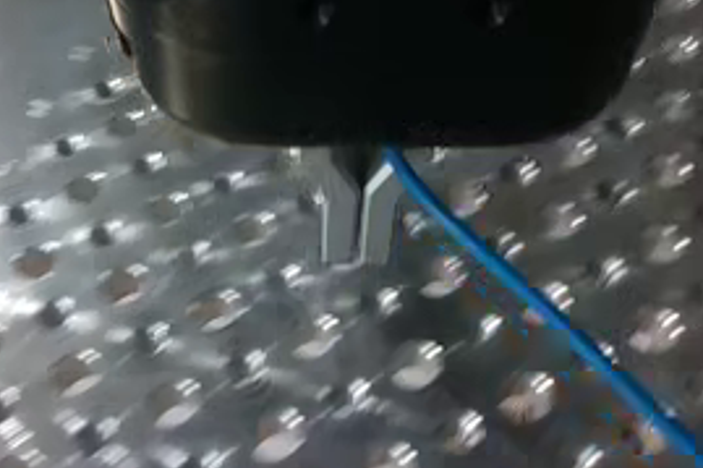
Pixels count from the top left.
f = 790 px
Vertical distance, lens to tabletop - 13.5 cm
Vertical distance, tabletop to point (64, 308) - 0.0 cm
